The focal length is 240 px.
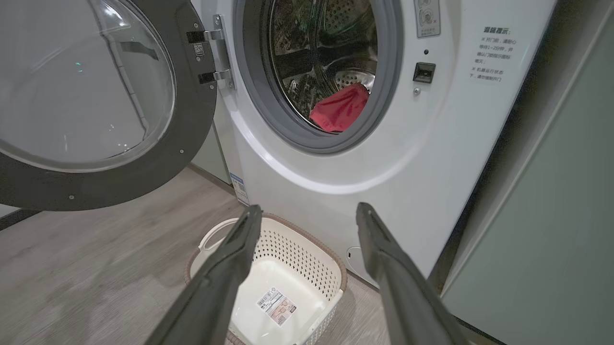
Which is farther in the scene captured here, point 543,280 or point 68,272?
point 68,272

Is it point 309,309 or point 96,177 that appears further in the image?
point 309,309

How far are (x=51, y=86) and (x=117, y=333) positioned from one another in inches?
19.94

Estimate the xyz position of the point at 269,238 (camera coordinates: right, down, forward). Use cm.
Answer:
(-9.4, 16.5, 59.7)

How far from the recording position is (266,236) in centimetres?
59.7

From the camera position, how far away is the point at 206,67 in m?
0.465

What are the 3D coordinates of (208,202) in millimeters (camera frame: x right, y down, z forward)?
(-358, 103, 847)

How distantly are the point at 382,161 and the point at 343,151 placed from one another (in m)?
0.080

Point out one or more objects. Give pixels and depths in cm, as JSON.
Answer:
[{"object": "basket", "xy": [312, 275], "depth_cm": 54.7}, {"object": "washing machine door", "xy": [144, 158], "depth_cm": 45.2}, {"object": "red clothes", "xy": [340, 108], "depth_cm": 54.0}]

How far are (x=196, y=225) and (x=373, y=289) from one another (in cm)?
56.5

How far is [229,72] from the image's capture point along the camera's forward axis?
0.495 metres

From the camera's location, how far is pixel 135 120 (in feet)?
1.375

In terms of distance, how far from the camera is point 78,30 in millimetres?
312

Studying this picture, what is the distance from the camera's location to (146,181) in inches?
18.84

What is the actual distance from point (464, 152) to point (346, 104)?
0.314m

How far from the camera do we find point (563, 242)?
25.7 centimetres

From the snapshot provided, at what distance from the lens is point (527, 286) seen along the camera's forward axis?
0.309 m

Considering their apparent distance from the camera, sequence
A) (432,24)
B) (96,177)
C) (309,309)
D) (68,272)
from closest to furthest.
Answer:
(432,24), (96,177), (309,309), (68,272)
